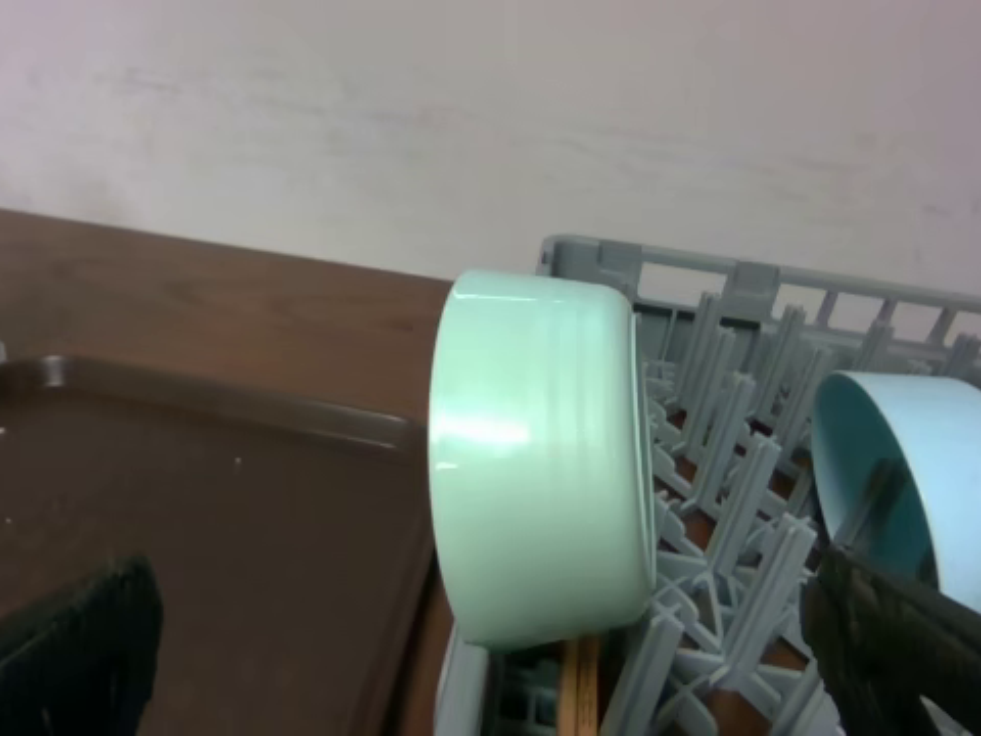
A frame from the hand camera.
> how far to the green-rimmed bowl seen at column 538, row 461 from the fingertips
I'd put it at 5.6 cm.
